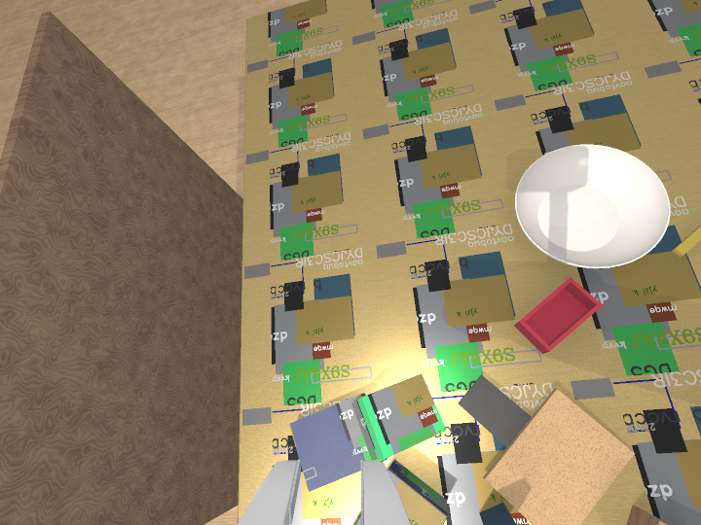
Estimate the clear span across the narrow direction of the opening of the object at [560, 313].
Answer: 3 cm
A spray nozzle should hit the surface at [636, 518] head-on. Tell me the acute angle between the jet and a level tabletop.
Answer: 0 degrees
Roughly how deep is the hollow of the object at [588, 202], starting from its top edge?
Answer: 4 cm
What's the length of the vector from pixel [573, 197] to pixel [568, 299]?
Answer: 13 cm
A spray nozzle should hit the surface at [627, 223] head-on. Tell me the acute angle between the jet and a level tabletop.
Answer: 52 degrees
